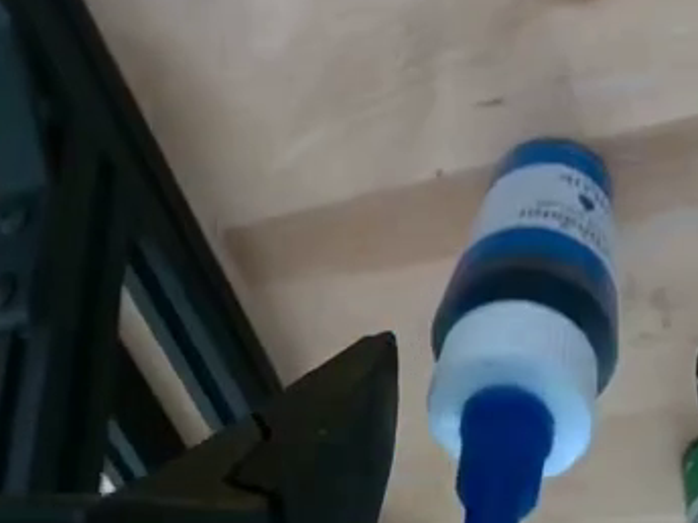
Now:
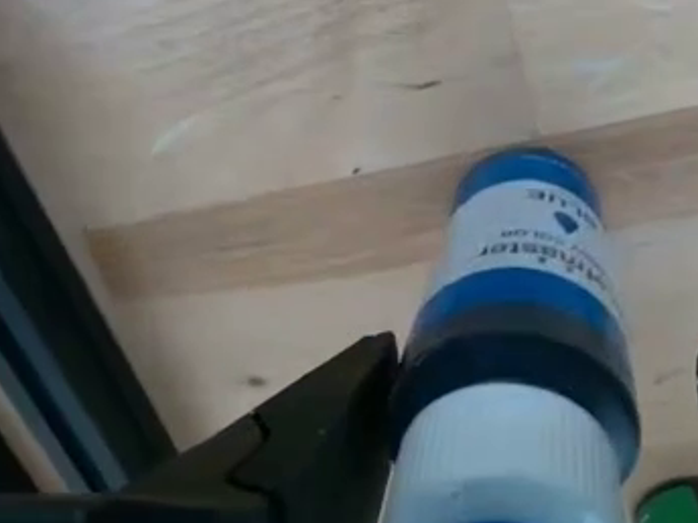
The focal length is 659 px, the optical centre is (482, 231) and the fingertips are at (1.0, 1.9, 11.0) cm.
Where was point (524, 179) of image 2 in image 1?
[553, 163]
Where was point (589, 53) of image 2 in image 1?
[623, 71]
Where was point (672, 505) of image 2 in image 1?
out of view
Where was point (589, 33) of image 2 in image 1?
[623, 55]
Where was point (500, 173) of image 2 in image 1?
[533, 157]
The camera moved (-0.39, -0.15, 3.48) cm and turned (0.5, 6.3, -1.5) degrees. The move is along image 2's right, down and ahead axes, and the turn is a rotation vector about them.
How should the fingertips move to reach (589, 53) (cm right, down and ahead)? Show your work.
Same point in image 1: (623, 71)
Lens distortion: small
Corrected for the turn = (623, 71) rotated by (-0.5, -6.3, 1.5) degrees = (552, 83)
Shift in x = 552 − 589 = -37 px
Pixels from centre = 552 − 482 = 70 px
Depth = (focal length × move right − pixels from centre × move ahead) ÷ shift = (659 × (-0.39) − 70 × 3.48) ÷ (-37) = (-257.01 − 243.6) ÷ (-37) = -500.61 ÷ (-37) = 13.5 cm
Right of the camera = (x − centre x) × depth ÷ focal length = (589 − 482) × 13.5 ÷ 659 = 2.2 cm
Down from the camera = (y − centre y) × depth ÷ focal length = (53 − 231) × 13.5 ÷ 659 = -3.6 cm
From the fingertips = (right, down, depth) − fingertips = (2.2, -3.6, 13.5) − (1.0, 1.9, 11.0) = (1.2, -5.5, 2.5) cm
Between the fingers? no
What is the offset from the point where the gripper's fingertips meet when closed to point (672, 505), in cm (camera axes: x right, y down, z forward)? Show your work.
Same point in image 1: out of view, so can't triangulate
Estimated depth ≈ 18.0 cm
Right of the camera = (x − centre x) × depth ÷ focal length = (672 − 482) × 18.0 ÷ 659 = 5.2 cm
Down from the camera = (y − centre y) × depth ÷ focal length = (505 − 231) × 18.0 ÷ 659 = 7.5 cm
From the fingertips = (right, down, depth) − fingertips = (5.2, 7.5, 18.0) − (1.0, 1.9, 11.0) = (4.2, 5.6, 7.0) cm
Between the fingers? no
